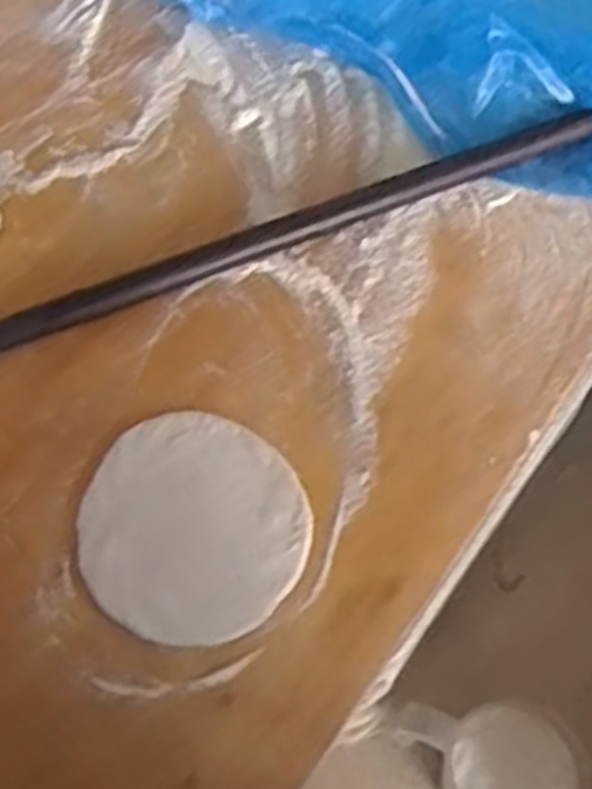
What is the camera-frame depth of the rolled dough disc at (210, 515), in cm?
58.2
